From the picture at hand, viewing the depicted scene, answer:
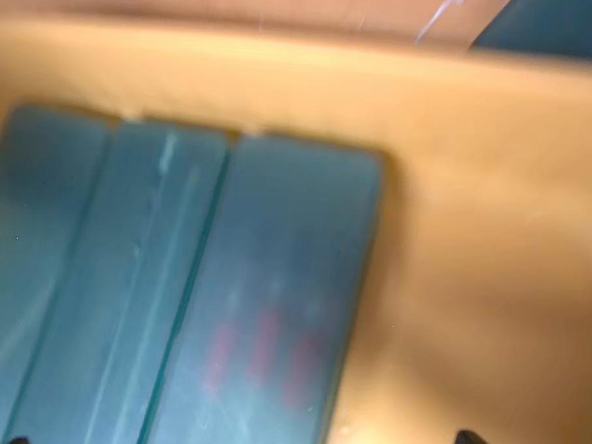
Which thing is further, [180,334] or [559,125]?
[180,334]

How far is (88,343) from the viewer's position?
0.205 meters

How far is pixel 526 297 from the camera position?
7.81 inches

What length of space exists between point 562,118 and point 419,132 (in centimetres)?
4.8

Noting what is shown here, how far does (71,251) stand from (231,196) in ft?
0.299

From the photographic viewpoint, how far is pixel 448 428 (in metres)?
0.194

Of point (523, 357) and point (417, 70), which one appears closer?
point (417, 70)

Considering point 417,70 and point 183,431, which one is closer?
point 417,70

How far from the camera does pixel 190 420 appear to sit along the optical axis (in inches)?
7.42

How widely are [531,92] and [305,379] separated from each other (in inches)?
4.98

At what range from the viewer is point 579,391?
0.619 ft

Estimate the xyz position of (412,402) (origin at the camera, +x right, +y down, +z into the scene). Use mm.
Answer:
(48, 71, 198)

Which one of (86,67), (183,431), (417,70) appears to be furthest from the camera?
(86,67)

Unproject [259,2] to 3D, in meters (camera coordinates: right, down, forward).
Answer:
(-0.024, -0.125, 0.265)

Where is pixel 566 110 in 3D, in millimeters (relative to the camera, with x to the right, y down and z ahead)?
(85, -34, 155)

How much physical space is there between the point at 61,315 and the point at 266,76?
0.493 ft

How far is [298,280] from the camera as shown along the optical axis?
194 millimetres

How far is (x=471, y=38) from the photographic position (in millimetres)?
230

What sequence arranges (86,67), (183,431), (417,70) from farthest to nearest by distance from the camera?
(86,67) > (183,431) > (417,70)

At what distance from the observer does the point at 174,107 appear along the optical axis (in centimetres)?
22.1

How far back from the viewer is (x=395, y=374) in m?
0.202

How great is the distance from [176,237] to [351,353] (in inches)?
3.77

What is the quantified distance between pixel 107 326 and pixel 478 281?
0.562 ft
